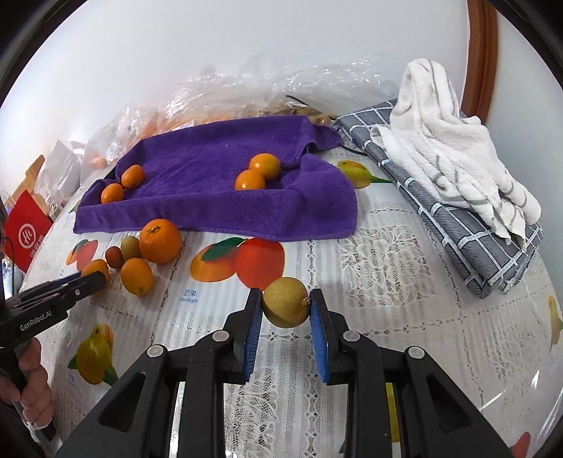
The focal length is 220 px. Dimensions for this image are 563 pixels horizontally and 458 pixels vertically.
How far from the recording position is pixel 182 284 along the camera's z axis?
6.63 inches

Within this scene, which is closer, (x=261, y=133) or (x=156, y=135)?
(x=261, y=133)

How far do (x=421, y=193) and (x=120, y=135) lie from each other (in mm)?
554

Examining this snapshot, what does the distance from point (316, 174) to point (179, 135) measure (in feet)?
0.974

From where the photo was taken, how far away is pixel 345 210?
18.4cm

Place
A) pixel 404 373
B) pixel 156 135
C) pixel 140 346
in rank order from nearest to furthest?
1. pixel 404 373
2. pixel 140 346
3. pixel 156 135

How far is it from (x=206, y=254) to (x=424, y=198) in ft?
0.702

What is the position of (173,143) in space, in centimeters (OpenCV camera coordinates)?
(-20.5, -17.6, 33.3)

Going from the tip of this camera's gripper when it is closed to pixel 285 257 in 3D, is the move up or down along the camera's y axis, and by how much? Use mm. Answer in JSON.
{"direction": "up", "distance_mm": 22}

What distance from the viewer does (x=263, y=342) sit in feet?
0.442

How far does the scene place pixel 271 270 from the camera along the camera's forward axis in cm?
17.2

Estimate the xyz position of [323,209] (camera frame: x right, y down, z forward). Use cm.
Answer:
(3.2, -2.5, 17.9)

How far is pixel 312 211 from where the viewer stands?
0.179 meters

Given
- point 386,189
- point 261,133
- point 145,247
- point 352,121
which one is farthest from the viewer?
point 261,133

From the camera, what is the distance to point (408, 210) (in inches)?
8.00

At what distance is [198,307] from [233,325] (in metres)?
0.090

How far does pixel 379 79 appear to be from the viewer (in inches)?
10.10

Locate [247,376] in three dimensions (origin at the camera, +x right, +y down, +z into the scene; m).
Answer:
(-0.012, 0.045, 0.061)

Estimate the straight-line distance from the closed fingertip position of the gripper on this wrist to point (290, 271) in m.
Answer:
0.042

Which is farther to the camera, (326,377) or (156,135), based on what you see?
(156,135)

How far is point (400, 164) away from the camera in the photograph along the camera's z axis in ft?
0.681

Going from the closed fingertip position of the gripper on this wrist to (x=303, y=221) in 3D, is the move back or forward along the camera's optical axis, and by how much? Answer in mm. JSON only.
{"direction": "forward", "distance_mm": 52}

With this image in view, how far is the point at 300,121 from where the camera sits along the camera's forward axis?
11.66 inches

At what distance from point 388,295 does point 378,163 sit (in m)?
0.172

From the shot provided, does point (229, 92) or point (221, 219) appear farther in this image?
point (229, 92)

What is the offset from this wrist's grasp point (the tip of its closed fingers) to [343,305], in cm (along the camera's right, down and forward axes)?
(4.1, 1.1, 1.8)

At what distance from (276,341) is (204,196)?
0.136 meters
